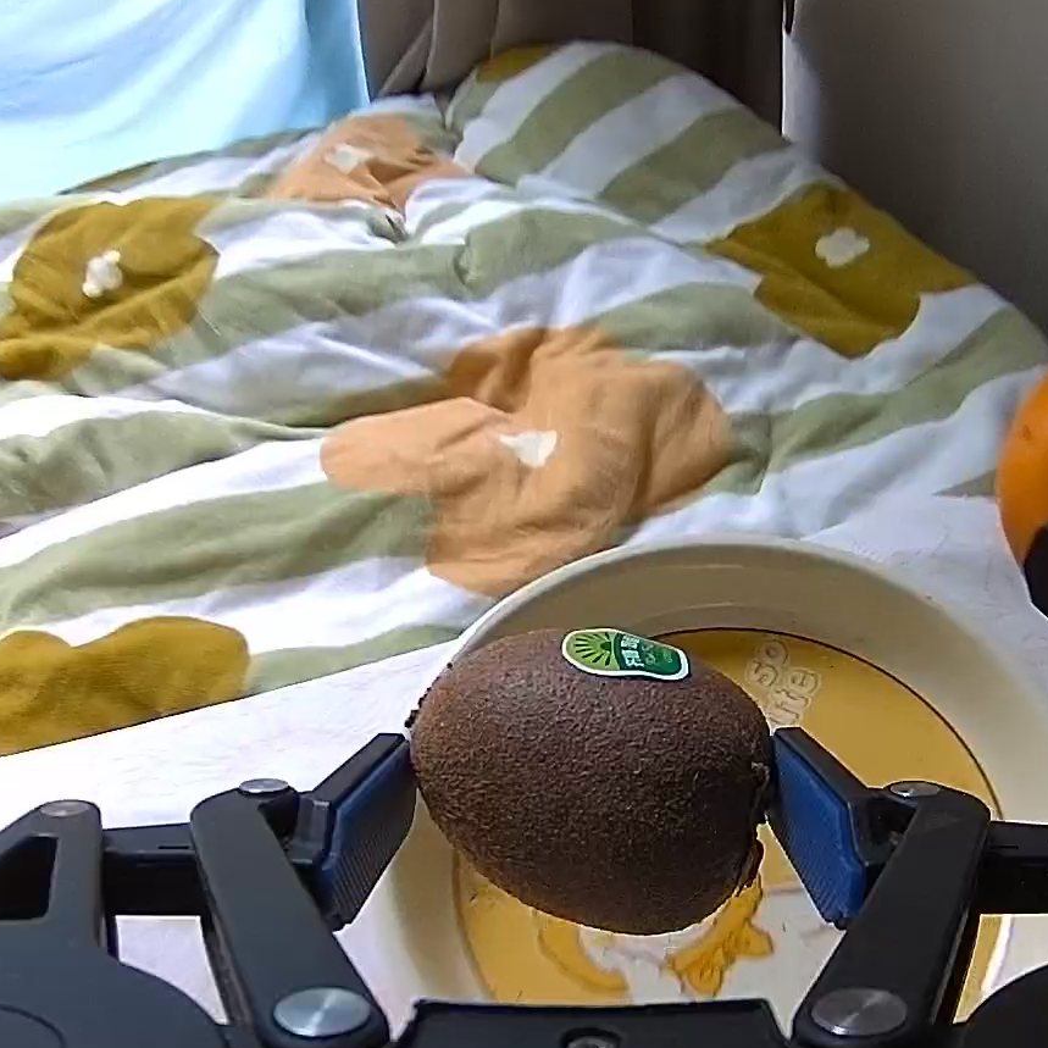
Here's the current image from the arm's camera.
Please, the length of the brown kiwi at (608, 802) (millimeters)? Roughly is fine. The estimated length of the brown kiwi at (608, 802) is 53 mm.
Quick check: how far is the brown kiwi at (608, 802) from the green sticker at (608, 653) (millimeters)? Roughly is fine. The brown kiwi at (608, 802) and the green sticker at (608, 653) sit about 25 mm from each other.
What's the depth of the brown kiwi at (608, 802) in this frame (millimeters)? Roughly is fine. Relative to the camera, the brown kiwi at (608, 802) sits at a depth of 121 mm.
